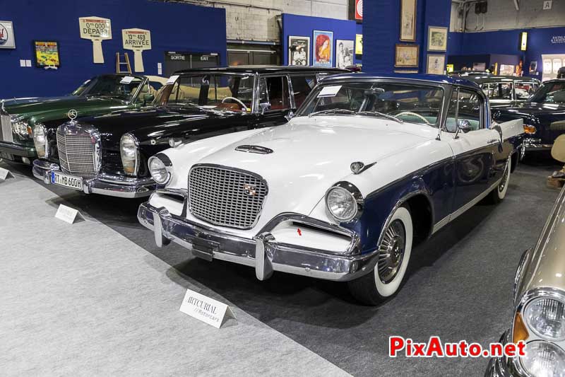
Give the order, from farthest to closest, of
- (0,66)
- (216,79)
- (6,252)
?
1. (0,66)
2. (216,79)
3. (6,252)

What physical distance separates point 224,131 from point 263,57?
13698mm

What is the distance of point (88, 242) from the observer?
14.1 ft

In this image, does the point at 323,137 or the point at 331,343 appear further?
the point at 323,137

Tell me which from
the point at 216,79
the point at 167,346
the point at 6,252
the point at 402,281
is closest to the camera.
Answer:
the point at 167,346

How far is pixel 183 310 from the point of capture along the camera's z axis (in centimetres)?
304

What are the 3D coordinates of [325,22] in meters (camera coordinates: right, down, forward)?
(1.71, -6.51, 18.48)

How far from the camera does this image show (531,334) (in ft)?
4.84

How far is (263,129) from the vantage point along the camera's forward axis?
4.23 metres

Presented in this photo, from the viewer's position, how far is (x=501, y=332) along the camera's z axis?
8.97 feet

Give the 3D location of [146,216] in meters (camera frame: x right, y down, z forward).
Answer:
(-0.99, 0.20, 3.41)

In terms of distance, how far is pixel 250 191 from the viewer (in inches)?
114

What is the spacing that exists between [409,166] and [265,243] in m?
1.08

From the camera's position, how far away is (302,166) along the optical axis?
9.59 ft

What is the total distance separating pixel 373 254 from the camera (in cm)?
265

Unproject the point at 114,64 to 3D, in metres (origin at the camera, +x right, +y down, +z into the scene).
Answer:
(-4.77, -3.52, 13.29)

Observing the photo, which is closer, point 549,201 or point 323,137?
point 323,137

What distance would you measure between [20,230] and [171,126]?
1.83 meters

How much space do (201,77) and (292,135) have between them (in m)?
2.27

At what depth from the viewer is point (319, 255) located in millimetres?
2580

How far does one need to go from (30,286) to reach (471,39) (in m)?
27.3

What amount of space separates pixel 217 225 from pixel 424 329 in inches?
55.9

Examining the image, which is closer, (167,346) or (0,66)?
(167,346)
